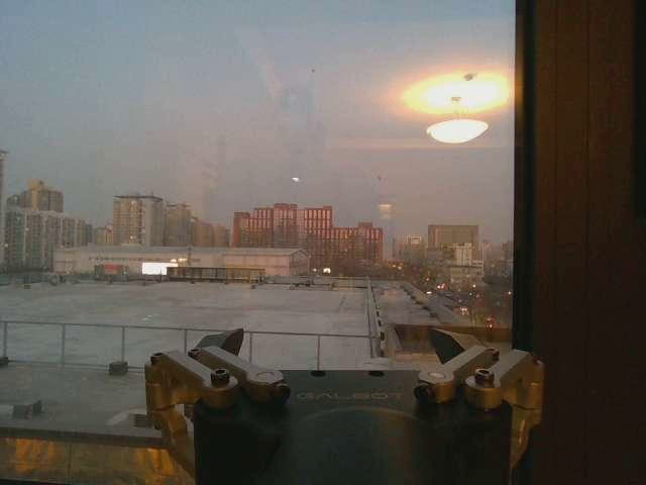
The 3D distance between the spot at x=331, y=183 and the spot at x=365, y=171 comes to six centimetres.
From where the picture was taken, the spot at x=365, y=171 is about sixty centimetres away.
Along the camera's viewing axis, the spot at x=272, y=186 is sixty-two centimetres out.
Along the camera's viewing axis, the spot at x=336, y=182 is sixty-one centimetres out.
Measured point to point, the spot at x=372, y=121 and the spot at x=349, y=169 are eight centimetres apart.
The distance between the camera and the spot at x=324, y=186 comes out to sixty-one centimetres.
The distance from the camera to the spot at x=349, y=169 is sixty centimetres.
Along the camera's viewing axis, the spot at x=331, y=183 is sixty-one centimetres out.
